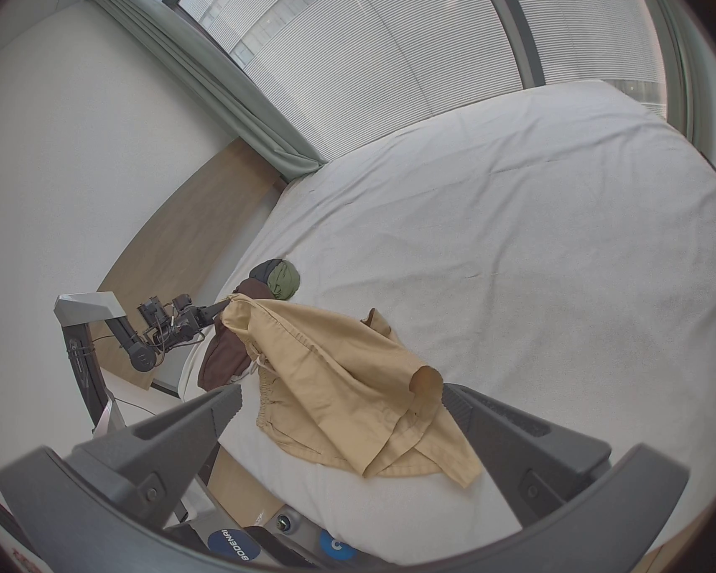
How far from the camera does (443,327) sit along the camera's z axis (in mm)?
340

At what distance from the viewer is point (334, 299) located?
0.511 meters

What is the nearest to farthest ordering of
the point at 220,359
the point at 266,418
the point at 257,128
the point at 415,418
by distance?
the point at 415,418, the point at 266,418, the point at 220,359, the point at 257,128

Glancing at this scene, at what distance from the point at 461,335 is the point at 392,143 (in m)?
0.943

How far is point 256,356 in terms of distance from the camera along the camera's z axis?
17.35 inches

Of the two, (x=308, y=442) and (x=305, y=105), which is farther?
(x=305, y=105)

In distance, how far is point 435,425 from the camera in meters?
0.255

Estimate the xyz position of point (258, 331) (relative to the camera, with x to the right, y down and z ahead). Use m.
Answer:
(-0.197, 0.091, 0.402)

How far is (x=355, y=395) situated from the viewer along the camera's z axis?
32.5cm

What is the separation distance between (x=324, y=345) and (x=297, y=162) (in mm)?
1239

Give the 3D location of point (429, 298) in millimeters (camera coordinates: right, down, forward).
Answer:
(129, 22, 382)

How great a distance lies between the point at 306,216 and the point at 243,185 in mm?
627

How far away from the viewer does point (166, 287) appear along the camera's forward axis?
755mm

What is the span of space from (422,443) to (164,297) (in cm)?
107.8

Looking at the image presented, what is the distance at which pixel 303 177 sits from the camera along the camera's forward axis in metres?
1.261

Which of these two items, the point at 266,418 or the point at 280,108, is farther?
the point at 280,108

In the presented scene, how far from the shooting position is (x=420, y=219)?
505mm

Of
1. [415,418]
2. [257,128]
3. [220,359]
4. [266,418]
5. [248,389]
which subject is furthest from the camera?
[257,128]

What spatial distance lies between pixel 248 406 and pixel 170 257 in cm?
80.2

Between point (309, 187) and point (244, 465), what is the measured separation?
1198 millimetres

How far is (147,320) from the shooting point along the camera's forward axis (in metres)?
0.344

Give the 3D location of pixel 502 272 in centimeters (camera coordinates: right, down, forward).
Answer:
(24.4, -2.2, 32.8)
